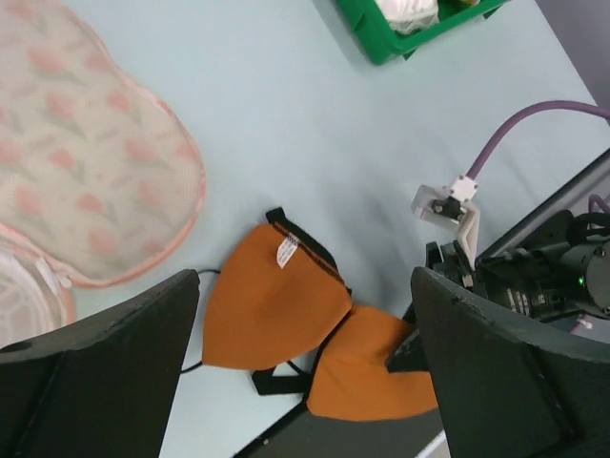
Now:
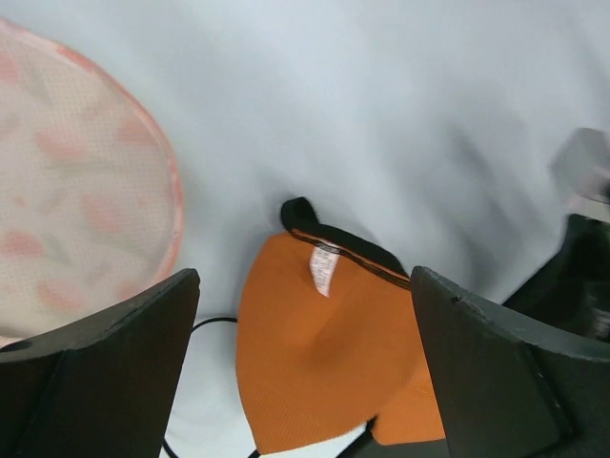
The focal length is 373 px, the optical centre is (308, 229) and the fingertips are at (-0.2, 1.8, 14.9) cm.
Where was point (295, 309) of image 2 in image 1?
[261, 274]
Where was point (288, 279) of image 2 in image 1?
[261, 254]
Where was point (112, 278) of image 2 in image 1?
[143, 236]
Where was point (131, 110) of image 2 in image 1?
[187, 139]
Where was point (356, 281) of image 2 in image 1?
[304, 265]
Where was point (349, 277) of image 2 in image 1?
[300, 261]
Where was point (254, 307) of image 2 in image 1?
[233, 268]
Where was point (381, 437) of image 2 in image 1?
[313, 407]
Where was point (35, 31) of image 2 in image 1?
[147, 90]
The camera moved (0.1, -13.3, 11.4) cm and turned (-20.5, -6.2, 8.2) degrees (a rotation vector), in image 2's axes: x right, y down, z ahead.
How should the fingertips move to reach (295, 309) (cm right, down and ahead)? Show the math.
Match in image 1: (261, 274)
Lens distortion: small
Without the rotation = (261, 274) rotated by (20.5, 6.2, -8.2) degrees = (299, 143)
Parallax in y = 143 - 309 = -166 px
Pixels from centre = 143 - 229 = -86 px
Depth = (focal length × move down - pixels from centre × move ahead) / parallax = (373 × (-13.3) - (-86) × 11.4) / (-166) = (-4960.9 - (-980.4)) / (-166) = -3980.5 / (-166) = 24.0 cm
Right of the camera = (x - centre x) × depth / focal length = (295 - 308) × 24.0 / 373 = -0.8 cm
Down from the camera = (y - centre y) × depth / focal length = (309 - 229) × 24.0 / 373 = 5.1 cm
From the fingertips = (right, down, depth) - fingertips = (-0.8, 5.1, 24.0) - (-0.2, 1.8, 14.9) = (-0.6, 3.3, 9.1) cm
Between the fingers? no
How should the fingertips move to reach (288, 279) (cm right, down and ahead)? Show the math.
Match in image 1: (261, 254)
Lens distortion: small
Without the rotation = (261, 254) rotated by (20.5, 6.2, -8.2) degrees = (295, 122)
Parallax in y = 122 - 279 = -157 px
Pixels from centre = 122 - 229 = -107 px
Depth = (focal length × move down - pixels from centre × move ahead) / parallax = (373 × (-13.3) - (-107) × 11.4) / (-157) = (-4960.9 - (-1219.8)) / (-157) = -3741.1 / (-157) = 23.8 cm
Right of the camera = (x - centre x) × depth / focal length = (288 - 308) × 23.8 / 373 = -1.3 cm
Down from the camera = (y - centre y) × depth / focal length = (279 - 229) × 23.8 / 373 = 3.2 cm
From the fingertips = (right, down, depth) - fingertips = (-1.3, 3.2, 23.8) - (-0.2, 1.8, 14.9) = (-1.1, 1.4, 8.9) cm
Between the fingers? no
